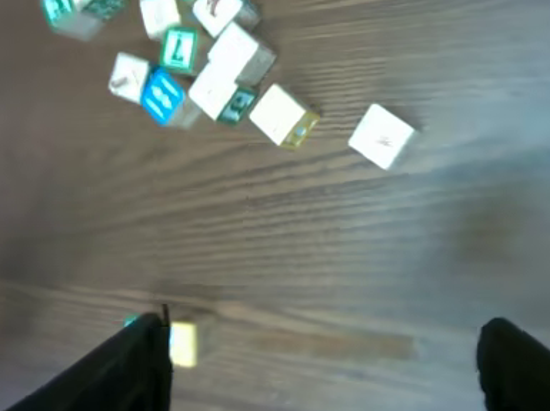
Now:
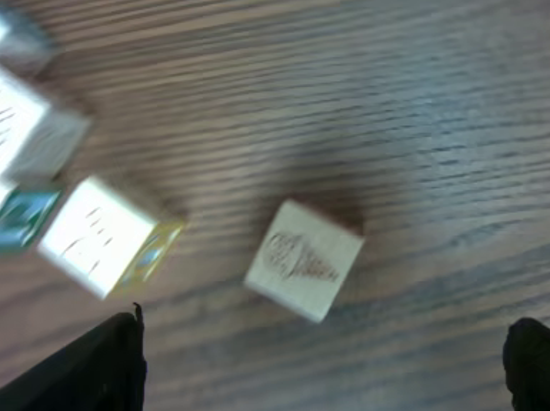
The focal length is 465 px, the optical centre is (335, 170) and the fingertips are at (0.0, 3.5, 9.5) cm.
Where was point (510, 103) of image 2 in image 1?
[520, 62]
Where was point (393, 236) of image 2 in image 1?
[436, 136]
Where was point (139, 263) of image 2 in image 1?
[294, 133]
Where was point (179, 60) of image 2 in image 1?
[325, 25]
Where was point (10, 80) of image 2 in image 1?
[242, 31]
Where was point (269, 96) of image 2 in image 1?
[374, 49]
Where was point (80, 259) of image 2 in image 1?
[266, 126]
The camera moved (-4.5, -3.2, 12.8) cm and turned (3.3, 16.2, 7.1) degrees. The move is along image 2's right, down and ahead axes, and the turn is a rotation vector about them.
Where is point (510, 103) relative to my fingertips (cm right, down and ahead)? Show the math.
Match in image 1: (520, 62)
Lens distortion: small
With the camera's turn undone = (520, 62) rotated by (-3.3, -16.2, -7.1) degrees = (367, 83)
Shift in x = 367 - 510 = -143 px
Pixels from centre = 367 - 335 = 32 px
Depth = (focal length * move right - pixels from centre * move ahead) / shift = (465 * (-4.5) - 32 * 12.8) / (-143) = (-2092.5 - 409.6) / (-143) = -2502.1 / (-143) = 17.5 cm
Right of the camera = (x - centre x) * depth / focal length = (510 - 335) * 17.5 / 465 = 6.6 cm
Down from the camera = (y - centre y) * depth / focal length = (103 - 170) * 17.5 / 465 = -2.5 cm
Offset = (right, down, depth) - fingertips = (6.6, -2.5, 17.5) - (0.0, 3.5, 9.5) = (6.6, -6.0, 8.0) cm
Between the fingers? no
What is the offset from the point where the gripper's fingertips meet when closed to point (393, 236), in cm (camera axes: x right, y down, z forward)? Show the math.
Match in image 1: (436, 136)
Lens distortion: small
With the camera's turn undone = (436, 136) rotated by (-3.3, -16.2, -7.1) degrees = (300, 159)
Shift in x = 300 - 393 = -93 px
Pixels from centre = 300 - 335 = -35 px
Depth = (focal length * move right - pixels from centre * move ahead) / shift = (465 * (-4.5) - (-35) * 12.8) / (-93) = (-2092.5 - (-448)) / (-93) = -1644.5 / (-93) = 17.7 cm
Right of the camera = (x - centre x) * depth / focal length = (393 - 335) * 17.7 / 465 = 2.2 cm
Down from the camera = (y - centre y) * depth / focal length = (236 - 170) * 17.7 / 465 = 2.5 cm
Offset = (right, down, depth) - fingertips = (2.2, 2.5, 17.7) - (0.0, 3.5, 9.5) = (2.2, -1.0, 8.2) cm
Between the fingers? no
